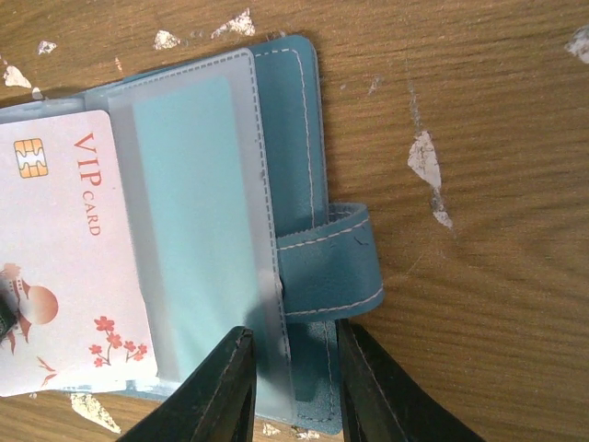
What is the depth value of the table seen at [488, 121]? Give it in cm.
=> 7.8 centimetres or so.
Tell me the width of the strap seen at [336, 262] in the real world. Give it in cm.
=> Probably around 2.3 centimetres.
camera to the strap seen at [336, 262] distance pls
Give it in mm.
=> It's roughly 81 millimetres from the lens.
